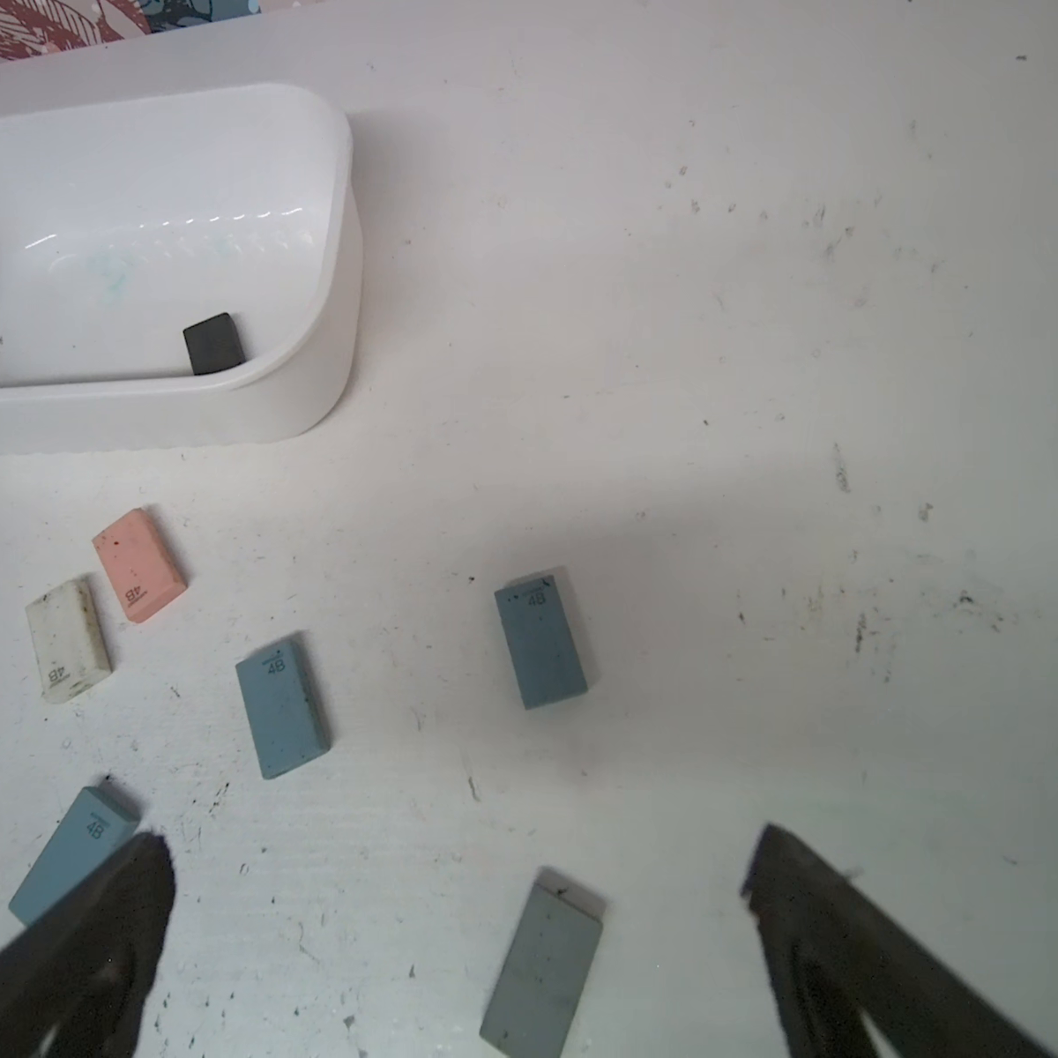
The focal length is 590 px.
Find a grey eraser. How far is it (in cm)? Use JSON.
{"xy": [545, 972], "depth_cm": 19.9}
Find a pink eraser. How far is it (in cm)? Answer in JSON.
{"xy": [139, 567], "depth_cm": 26.3}
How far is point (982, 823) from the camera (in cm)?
19.9
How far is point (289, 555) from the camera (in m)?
0.27
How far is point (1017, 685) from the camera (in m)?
0.21
